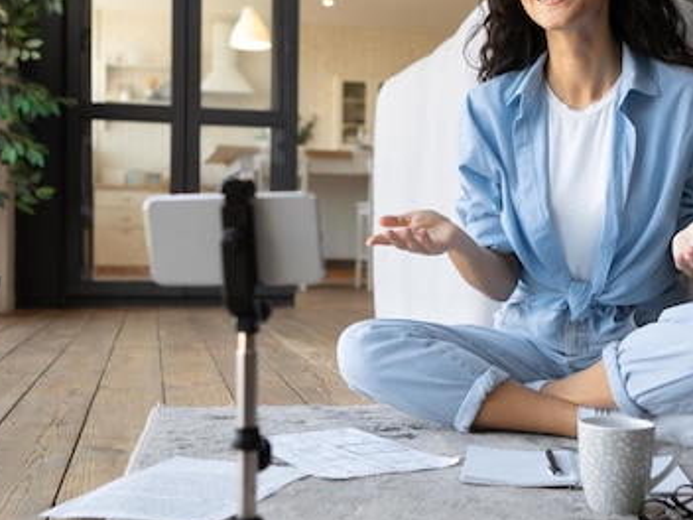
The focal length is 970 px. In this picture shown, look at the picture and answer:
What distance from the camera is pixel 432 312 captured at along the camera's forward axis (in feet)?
8.15

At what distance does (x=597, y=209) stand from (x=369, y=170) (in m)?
4.87

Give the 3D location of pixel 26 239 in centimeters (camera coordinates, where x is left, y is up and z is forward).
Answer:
(139, 9, 430)

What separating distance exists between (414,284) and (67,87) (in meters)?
2.31

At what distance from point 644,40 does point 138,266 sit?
3.02m

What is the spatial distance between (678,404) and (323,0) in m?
7.84

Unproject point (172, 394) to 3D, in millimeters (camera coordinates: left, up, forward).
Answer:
(360, -280, 2025)

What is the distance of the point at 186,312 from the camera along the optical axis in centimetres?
419

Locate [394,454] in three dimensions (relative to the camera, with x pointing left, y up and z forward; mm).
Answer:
(-71, -286, 1424)

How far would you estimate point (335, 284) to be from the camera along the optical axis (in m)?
6.98

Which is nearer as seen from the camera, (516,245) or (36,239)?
(516,245)

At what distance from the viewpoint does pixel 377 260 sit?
3207 millimetres

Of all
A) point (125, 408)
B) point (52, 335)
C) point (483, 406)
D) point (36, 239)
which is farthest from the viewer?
point (36, 239)

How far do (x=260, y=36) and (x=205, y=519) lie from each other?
3.72m

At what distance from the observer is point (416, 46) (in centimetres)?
1006

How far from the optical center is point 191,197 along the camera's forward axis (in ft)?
2.58

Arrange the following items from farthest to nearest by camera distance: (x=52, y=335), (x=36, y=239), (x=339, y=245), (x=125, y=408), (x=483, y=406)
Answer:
(x=339, y=245) → (x=36, y=239) → (x=52, y=335) → (x=125, y=408) → (x=483, y=406)

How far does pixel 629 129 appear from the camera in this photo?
1.57 m

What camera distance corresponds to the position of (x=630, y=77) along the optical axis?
1592mm

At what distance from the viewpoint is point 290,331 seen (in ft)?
11.3

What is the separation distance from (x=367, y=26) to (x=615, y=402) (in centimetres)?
872

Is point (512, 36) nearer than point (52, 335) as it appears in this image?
Yes

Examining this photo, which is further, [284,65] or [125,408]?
[284,65]
